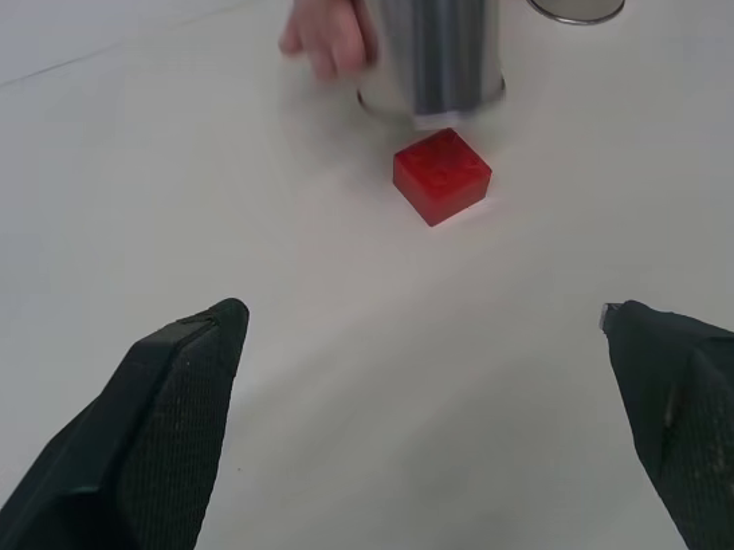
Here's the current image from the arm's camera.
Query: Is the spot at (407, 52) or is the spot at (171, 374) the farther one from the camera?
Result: the spot at (407, 52)
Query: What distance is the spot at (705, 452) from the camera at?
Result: 68 mm
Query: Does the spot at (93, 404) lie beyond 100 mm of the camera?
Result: no
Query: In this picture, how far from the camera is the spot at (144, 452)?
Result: 62 mm
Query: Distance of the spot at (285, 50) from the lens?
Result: 260 mm
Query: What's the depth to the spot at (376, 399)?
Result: 224 mm
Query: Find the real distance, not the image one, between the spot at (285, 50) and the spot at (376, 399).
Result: 173 mm
